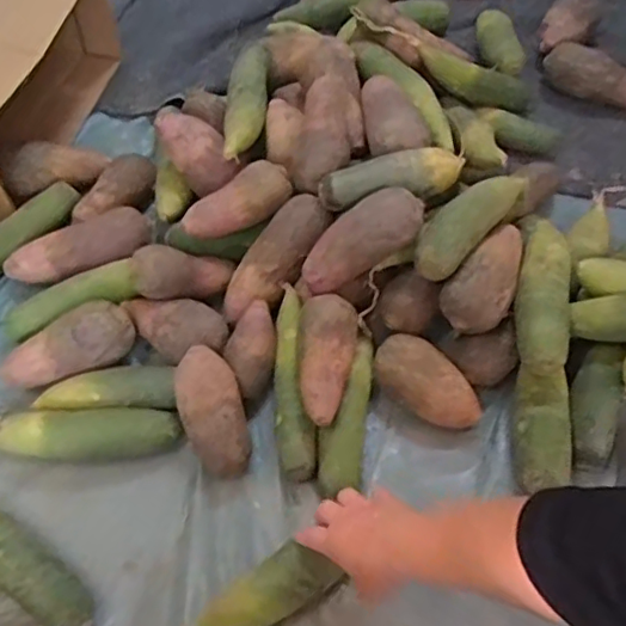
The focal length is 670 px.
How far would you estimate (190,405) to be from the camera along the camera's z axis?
70.8cm

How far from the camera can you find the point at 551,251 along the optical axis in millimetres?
799

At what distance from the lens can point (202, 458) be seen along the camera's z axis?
726 mm

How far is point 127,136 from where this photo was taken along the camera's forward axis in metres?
1.00

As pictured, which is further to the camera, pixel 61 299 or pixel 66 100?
pixel 66 100

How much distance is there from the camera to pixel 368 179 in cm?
77.7

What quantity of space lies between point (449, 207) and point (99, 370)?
436 mm

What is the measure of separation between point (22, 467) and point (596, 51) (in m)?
1.03

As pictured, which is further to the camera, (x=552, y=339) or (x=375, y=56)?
(x=375, y=56)

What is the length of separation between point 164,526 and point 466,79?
74.8 centimetres

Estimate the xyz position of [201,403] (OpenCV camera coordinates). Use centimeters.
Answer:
(-11.8, 9.5, 70.8)

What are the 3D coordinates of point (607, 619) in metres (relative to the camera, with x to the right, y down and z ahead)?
(0.150, 0.156, 0.341)

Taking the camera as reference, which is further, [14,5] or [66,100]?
[66,100]

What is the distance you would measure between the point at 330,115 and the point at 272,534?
1.681ft

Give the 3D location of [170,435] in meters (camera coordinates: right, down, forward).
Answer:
(-0.156, 0.134, 0.734)

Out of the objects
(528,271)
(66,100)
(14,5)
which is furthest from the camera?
(66,100)

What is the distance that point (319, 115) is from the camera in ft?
2.79

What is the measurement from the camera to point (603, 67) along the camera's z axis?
106.4 centimetres

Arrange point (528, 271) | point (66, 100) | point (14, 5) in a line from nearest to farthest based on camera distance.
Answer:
point (528, 271) → point (14, 5) → point (66, 100)

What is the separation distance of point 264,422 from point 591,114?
731mm

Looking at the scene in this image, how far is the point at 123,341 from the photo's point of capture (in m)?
0.78

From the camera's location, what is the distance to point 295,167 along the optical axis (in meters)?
0.84

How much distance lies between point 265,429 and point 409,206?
29.8 centimetres
